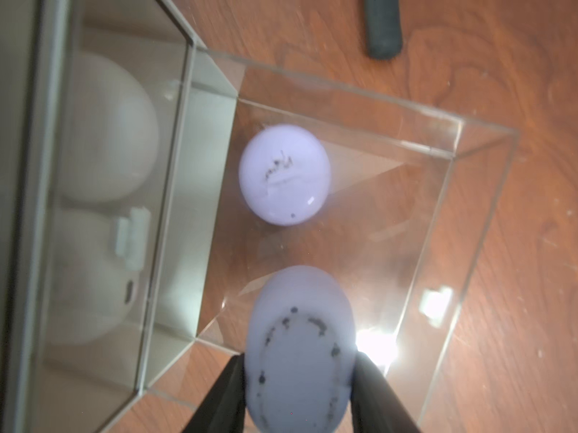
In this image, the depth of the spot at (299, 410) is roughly 8.0 cm.
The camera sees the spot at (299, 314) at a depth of 7.9 cm.
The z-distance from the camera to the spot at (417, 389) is 14.5 cm.
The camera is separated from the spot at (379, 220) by 14.3 cm.
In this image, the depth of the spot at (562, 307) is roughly 12.8 cm.
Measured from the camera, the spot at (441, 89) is 13.4 cm away.
